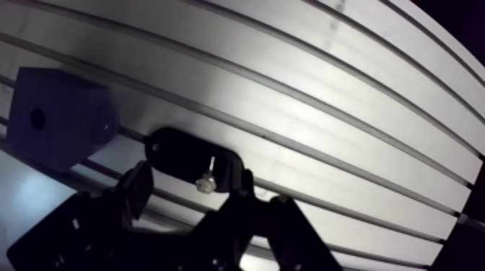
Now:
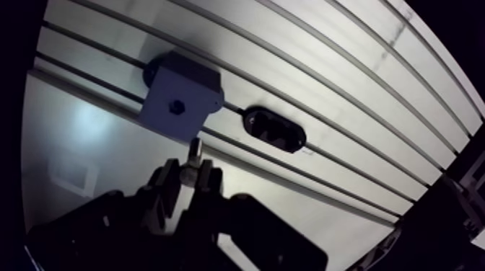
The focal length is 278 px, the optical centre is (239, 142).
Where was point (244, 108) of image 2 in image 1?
[146, 133]
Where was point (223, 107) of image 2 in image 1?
[119, 135]
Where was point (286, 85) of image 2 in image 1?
[198, 90]
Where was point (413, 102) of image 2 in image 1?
[401, 89]
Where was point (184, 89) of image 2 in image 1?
[43, 93]
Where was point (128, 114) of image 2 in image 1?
[24, 156]
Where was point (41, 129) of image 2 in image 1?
out of view
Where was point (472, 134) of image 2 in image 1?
out of view
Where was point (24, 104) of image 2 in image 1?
out of view
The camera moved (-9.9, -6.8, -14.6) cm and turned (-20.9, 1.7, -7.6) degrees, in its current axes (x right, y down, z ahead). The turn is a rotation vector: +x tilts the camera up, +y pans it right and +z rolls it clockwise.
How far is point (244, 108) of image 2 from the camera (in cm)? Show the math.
Match in image 1: (146, 133)
Lens distortion: small
Without the rotation = (146, 133) rotated by (20.9, -1.7, 7.6) degrees = (137, 10)
Shift in x = 137 − 244 = -107 px
Pixels from centre = 137 − 239 = -102 px
Depth = (focal length × move right − pixels from centre × move ahead) / shift = (278 × (-9.9) − (-102) × (-14.6)) / (-107) = (-2752.2 − 1489.2) / (-107) = -4241.4 / (-107) = 39.6 cm
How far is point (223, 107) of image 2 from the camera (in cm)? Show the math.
Match in image 1: (119, 135)
Lens distortion: too large to triangulate
Depth ≈ 39.0 cm
